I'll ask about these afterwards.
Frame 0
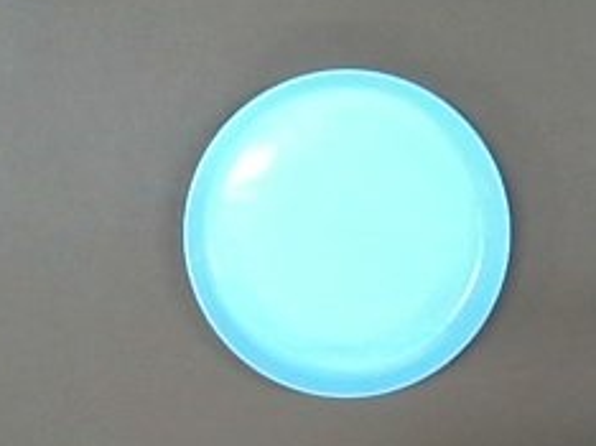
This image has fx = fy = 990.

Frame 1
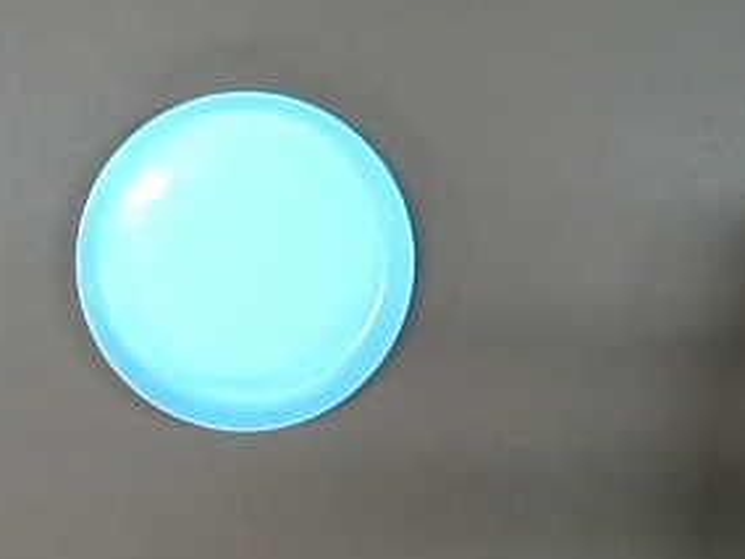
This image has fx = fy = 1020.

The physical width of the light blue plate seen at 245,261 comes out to 18.9 centimetres.
